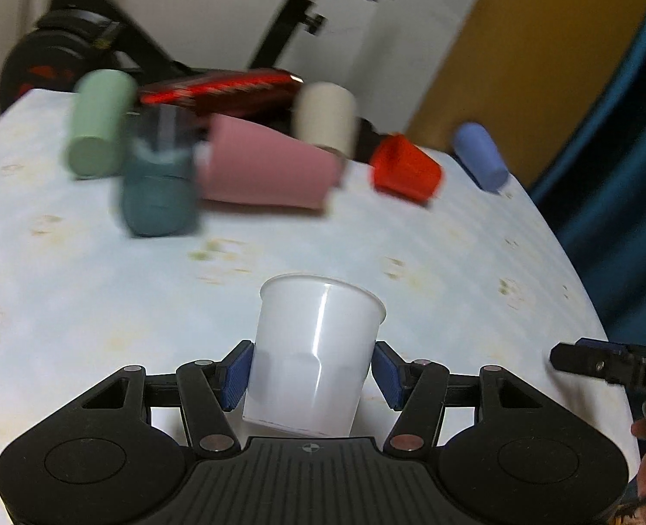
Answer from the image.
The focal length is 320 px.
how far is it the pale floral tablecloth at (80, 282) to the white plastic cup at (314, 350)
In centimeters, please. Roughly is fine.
17cm
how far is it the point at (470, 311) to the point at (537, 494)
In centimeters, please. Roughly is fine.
26cm
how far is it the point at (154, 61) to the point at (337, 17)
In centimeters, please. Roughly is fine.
55cm
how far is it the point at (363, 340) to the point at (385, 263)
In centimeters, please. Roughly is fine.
16cm
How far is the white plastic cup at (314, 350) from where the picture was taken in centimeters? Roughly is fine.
12cm
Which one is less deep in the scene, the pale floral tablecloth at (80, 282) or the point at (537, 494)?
the point at (537, 494)
